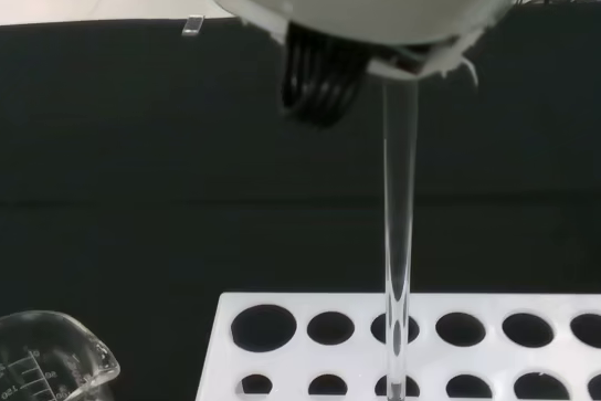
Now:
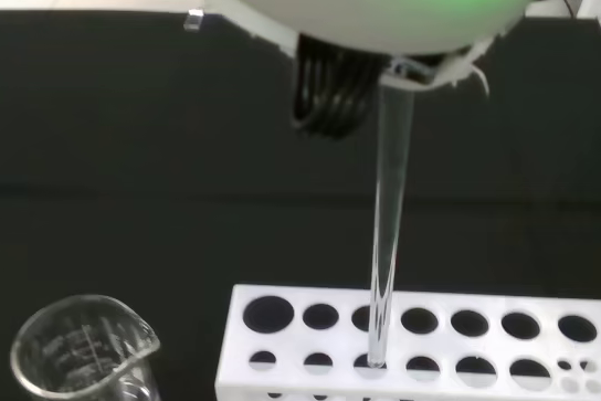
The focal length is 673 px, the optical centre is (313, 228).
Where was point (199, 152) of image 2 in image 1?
[193, 157]
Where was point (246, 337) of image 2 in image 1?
[234, 358]
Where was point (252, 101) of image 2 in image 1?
[254, 101]
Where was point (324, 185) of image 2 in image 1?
[336, 185]
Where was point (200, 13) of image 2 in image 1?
[200, 19]
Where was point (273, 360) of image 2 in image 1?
[268, 387]
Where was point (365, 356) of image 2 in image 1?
[385, 378]
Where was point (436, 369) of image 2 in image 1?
[488, 392]
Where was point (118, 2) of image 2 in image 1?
hidden
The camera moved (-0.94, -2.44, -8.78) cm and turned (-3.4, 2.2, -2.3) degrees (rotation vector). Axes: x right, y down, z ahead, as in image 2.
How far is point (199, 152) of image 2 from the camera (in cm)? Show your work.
Same point in image 1: (193, 157)
Lens distortion: small
With the camera's turn undone = (193, 157) rotated by (3.4, -2.2, 2.3) degrees = (169, 110)
Parallax in y = 110 - 152 = -42 px
Pixels from centre = 110 - 228 = -118 px
Depth = (focal length * move down - pixels from centre * move ahead) / parallax = (673 * (-2.44) - (-118) * (-8.78)) / (-42) = (-1642.12 - 1036.04) / (-42) = -2678.16 / (-42) = 63.8 cm
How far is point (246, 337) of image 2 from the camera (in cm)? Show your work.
Same point in image 1: (234, 358)
Lens distortion: small
With the camera's turn undone = (234, 358) rotated by (3.4, -2.2, 2.3) degrees = (204, 314)
Parallax in x = 204 - 246 = -42 px
Pixels from centre = 204 - 313 = -109 px
Depth = (focal length * move right - pixels from centre * move ahead) / parallax = (673 * (-0.94) - (-109) * (-8.78)) / (-42) = (-632.62 - 957.02) / (-42) = -1589.64 / (-42) = 37.8 cm
